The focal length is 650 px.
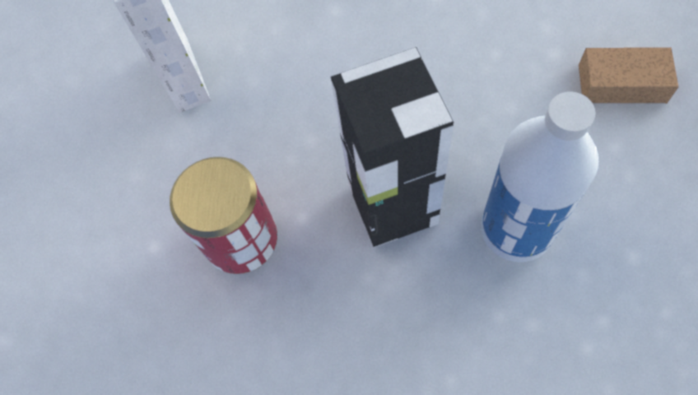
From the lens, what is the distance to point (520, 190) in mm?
485

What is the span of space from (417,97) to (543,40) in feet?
1.03

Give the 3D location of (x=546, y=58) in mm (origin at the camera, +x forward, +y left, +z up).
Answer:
(700, -212, 150)

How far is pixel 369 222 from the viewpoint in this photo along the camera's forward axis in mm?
578

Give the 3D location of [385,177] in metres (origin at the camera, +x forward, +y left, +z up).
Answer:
(0.493, -0.028, 0.015)

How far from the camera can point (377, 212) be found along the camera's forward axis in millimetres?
551

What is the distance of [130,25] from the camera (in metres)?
0.57

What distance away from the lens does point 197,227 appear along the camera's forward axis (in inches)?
20.85

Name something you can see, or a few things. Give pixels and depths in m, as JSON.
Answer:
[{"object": "bottle", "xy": [541, 178], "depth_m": 0.467}, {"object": "box", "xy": [628, 75], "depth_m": 0.648}, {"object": "can", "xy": [224, 214], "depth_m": 0.533}]

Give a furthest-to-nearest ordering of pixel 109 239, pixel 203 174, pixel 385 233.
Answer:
pixel 109 239 > pixel 385 233 > pixel 203 174

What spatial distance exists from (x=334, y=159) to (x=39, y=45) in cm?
38.1

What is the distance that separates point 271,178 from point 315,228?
73 mm

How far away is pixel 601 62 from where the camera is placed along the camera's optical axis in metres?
0.66

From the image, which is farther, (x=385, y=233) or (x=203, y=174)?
(x=385, y=233)

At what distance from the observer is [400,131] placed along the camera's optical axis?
45.1 centimetres

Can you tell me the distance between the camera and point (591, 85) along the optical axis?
0.65 meters

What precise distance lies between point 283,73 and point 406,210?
24.1 centimetres

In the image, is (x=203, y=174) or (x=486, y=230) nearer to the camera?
(x=203, y=174)
